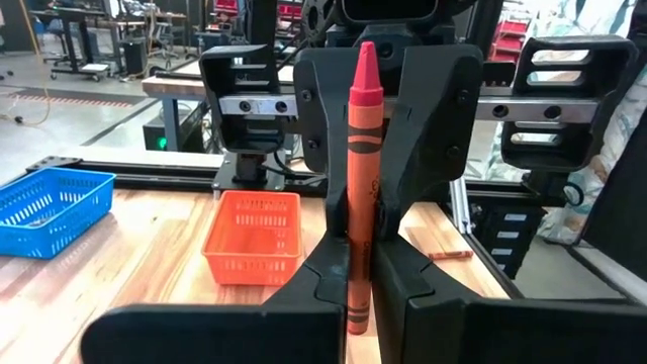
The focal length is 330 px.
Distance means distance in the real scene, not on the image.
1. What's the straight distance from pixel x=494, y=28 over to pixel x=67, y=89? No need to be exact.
around 531 cm
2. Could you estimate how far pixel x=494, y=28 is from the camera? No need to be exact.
around 51 cm
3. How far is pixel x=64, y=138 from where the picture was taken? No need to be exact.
around 284 cm
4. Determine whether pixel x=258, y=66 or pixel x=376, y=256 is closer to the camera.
pixel x=376, y=256
